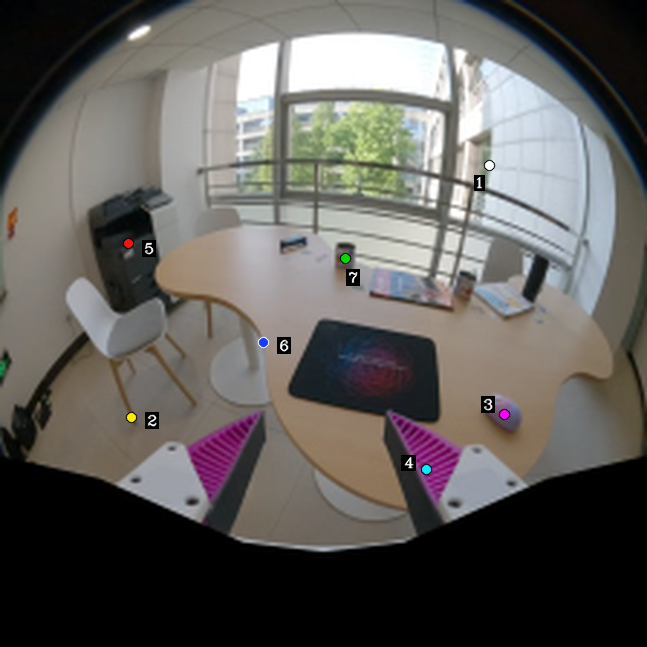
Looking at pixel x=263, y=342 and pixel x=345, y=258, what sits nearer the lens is pixel x=263, y=342.
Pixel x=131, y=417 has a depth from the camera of 102.7 cm.
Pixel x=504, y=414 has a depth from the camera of 38.0 cm.
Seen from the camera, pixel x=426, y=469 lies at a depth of 8.9 cm.
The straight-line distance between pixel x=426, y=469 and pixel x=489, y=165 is 236.2 cm.
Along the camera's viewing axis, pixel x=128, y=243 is 131.3 cm out.
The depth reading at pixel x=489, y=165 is 144.6 cm.
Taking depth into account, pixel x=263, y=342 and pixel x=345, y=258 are 45.9 cm apart.
